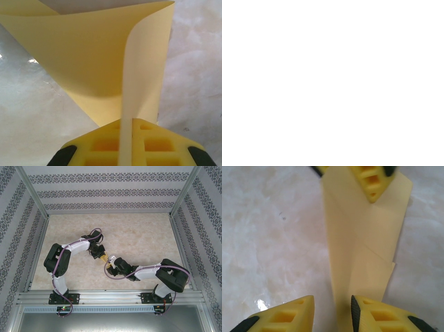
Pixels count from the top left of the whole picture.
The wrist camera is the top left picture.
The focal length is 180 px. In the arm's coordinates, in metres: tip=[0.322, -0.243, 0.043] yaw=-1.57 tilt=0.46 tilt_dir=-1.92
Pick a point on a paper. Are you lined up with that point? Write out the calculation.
Paper: at (88, 51)
Going straight down, the gripper lands at: (118, 100)
Offset right in the image ≈ -0.012 m
Offset up in the image ≈ 0.035 m
Image right, in the arm's axes = (cos(yaw), sin(yaw)) = (cos(-1.57), sin(-1.57)) = (0.001, -1.000)
Image up, in the arm's axes = (-sin(yaw), cos(yaw)) = (1.000, 0.001)
Move = offset right × image right + offset up × image up = -0.012 × (0.001, -1.000) + 0.035 × (1.000, 0.001) = (0.035, 0.012) m
New position = tip + move = (0.322, -0.243) + (0.035, 0.012) = (0.357, -0.231) m
Distance to move = √(0.035² + 0.012²) = 0.037 m
Lined up (within 0.02 m)? 0.037 ≥ 0.02, so no
